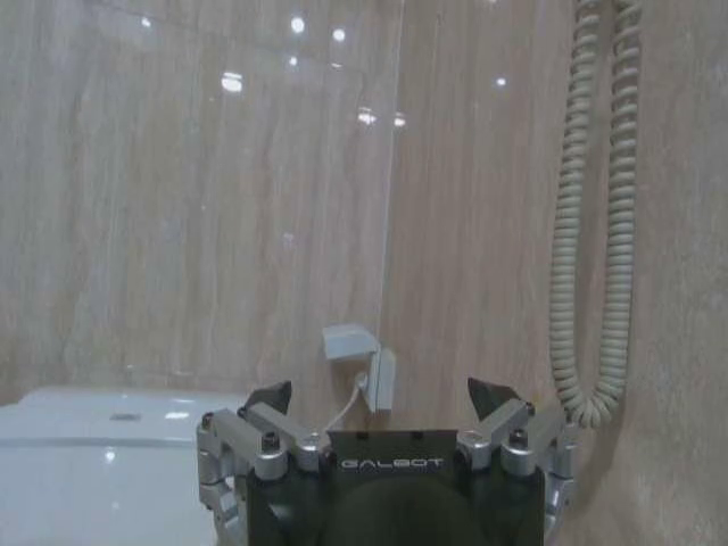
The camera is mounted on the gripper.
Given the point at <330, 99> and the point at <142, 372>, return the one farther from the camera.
point at <330, 99>
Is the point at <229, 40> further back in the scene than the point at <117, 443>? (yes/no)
yes
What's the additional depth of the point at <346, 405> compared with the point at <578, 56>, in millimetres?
632
